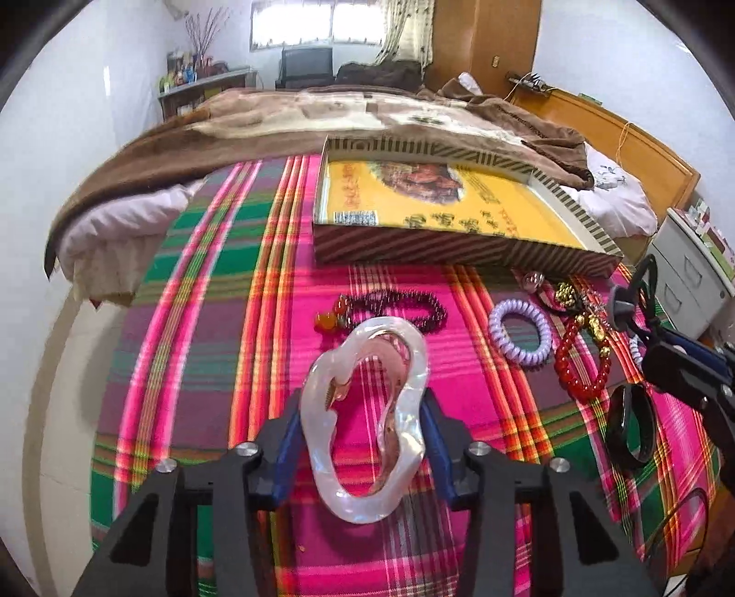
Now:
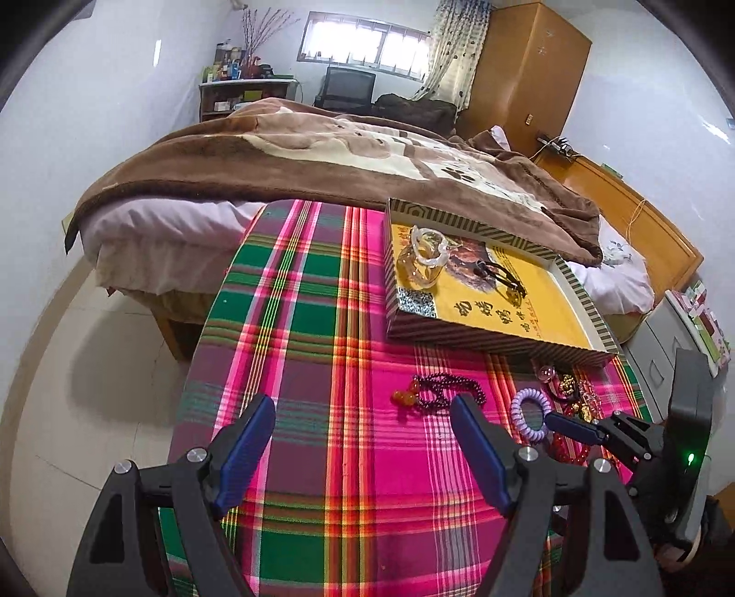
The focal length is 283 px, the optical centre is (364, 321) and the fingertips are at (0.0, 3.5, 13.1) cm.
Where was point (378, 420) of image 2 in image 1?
[296, 353]
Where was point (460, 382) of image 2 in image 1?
[410, 298]
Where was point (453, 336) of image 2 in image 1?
[393, 245]
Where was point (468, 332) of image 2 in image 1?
[413, 235]
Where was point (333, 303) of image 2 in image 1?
[258, 242]
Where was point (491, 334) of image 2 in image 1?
[445, 235]
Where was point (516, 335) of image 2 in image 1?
[479, 234]
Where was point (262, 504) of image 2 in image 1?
[167, 461]
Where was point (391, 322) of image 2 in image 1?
[312, 241]
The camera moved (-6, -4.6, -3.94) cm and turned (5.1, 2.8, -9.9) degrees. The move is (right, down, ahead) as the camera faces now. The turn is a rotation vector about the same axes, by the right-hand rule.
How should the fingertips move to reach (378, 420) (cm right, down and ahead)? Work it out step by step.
Same point in image 1: (296, 353)
Lens distortion: small
Without the rotation = (296, 353) rotated by (-5.1, -2.8, 9.9) degrees = (273, 366)
Parallax in x = 273 - 378 = -105 px
Pixels from centre = 273 - 364 = -91 px
Depth = (focal length × move right - pixels from centre × move ahead) / parallax = (283 × (-6) - (-91) × (-3.94)) / (-105) = (-1698 - 358.54) / (-105) = -2056.54 / (-105) = 19.6 cm
Right of the camera ≈ 1.0 cm
Down from the camera ≈ 7.2 cm
Offset = (right, down, depth) - fingertips = (1.0, 7.2, 19.6) - (0.0, 3.5, 13.1) = (1.0, 3.7, 6.5) cm
If I closed now, would that point be between the fingertips? no
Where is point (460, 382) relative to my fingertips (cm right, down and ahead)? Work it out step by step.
Same point in image 1: (410, 298)
Lens distortion: too large to triangulate
Estimated depth ≈ 22.9 cm
Right of the camera ≈ 8.3 cm
Down from the camera ≈ 5.3 cm
Offset = (right, down, depth) - fingertips = (8.3, 5.3, 22.9) - (0.0, 3.5, 13.1) = (8.3, 1.8, 9.8) cm
If I closed now, would that point be between the fingertips? no
